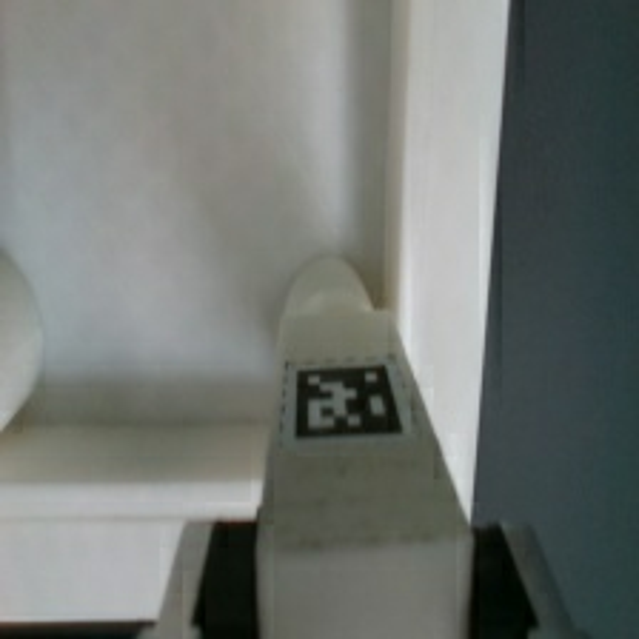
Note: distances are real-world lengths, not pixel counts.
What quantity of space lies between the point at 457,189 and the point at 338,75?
0.045 metres

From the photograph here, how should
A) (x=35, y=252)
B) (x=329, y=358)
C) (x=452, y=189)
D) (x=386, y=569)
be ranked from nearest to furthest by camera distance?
(x=386, y=569) < (x=329, y=358) < (x=452, y=189) < (x=35, y=252)

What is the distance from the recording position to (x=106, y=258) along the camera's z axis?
151 mm

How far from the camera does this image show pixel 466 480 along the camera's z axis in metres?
0.143

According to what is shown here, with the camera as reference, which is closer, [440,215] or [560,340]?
[440,215]

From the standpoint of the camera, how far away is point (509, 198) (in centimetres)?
15.8

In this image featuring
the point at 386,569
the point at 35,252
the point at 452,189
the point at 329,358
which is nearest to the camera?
the point at 386,569

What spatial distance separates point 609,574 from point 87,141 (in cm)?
21.8

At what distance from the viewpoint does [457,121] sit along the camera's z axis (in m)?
0.125

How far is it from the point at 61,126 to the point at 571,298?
0.585ft

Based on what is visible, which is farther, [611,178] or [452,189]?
[611,178]

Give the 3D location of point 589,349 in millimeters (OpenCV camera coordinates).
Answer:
(99, 7, 170)

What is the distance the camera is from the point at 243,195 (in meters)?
0.151

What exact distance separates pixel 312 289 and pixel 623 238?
0.114 metres

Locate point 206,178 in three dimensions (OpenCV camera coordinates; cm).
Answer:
(-3.9, -2.5, 14.9)

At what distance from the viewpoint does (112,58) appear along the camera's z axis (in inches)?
5.57

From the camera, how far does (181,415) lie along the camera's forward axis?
0.528ft

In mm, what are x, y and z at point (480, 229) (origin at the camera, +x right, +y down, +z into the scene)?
(45, -14, 130)

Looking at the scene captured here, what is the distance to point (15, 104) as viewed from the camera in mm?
142

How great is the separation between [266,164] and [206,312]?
1.41 inches

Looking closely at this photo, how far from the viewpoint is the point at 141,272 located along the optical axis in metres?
0.153

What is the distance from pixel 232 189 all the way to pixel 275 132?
0.059 ft

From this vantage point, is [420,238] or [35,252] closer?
[420,238]
